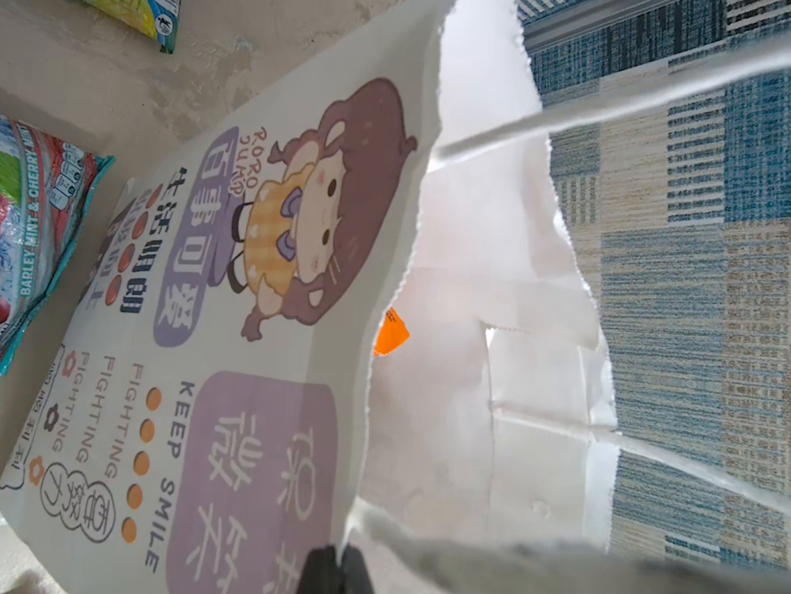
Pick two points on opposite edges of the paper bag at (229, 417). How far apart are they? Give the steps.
Actual size ≈ 27.3 cm
Opposite edges: (15, 530), (567, 240)
Size in the image = √((567 − 15)² + (530 − 240)²) = 624 px
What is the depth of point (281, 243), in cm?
13.6
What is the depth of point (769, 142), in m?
0.563
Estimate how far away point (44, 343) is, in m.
0.284
